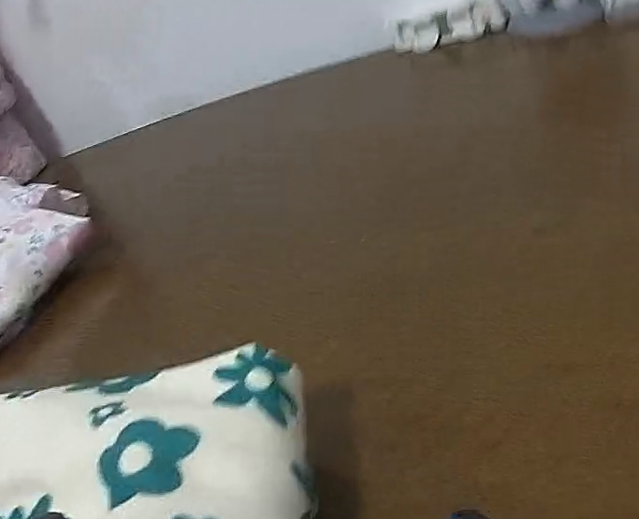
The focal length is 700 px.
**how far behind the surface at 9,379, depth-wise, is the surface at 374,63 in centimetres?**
21.9

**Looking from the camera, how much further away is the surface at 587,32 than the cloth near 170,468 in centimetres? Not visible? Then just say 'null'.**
29.8

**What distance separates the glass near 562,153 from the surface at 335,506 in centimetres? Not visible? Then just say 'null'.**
null

